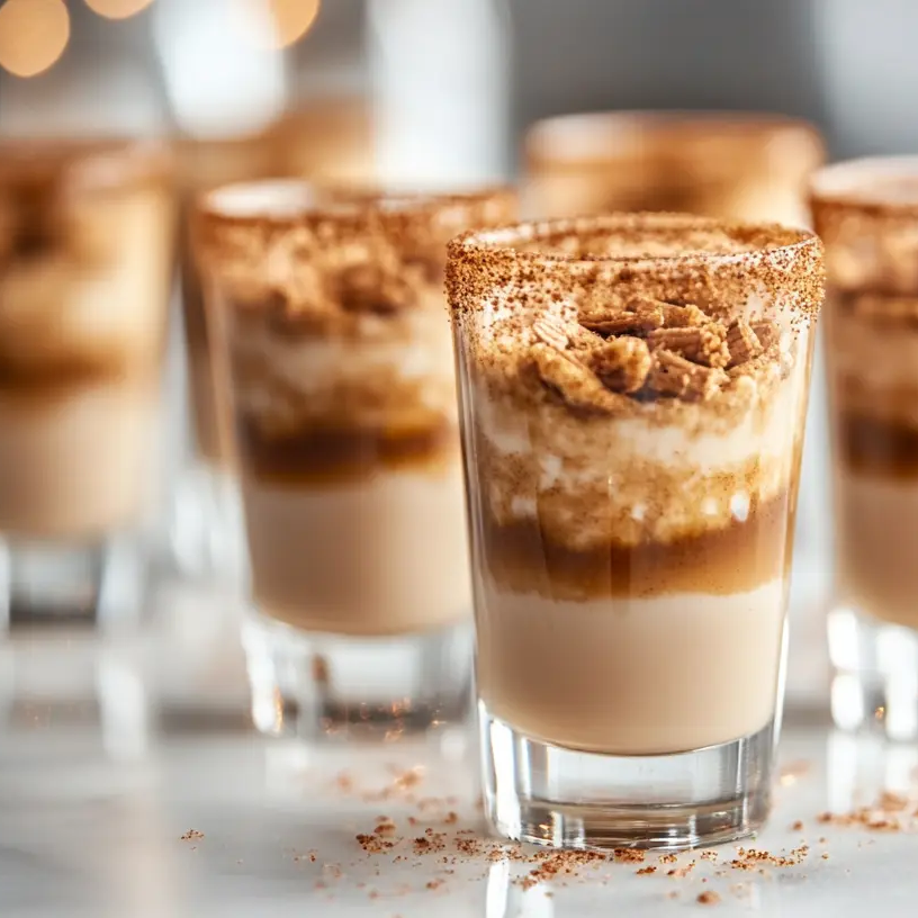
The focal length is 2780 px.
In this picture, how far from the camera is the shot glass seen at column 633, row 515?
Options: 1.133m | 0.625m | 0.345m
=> 0.345m
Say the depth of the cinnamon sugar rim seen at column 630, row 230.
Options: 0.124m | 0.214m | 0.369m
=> 0.369m
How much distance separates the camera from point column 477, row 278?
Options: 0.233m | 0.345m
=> 0.345m
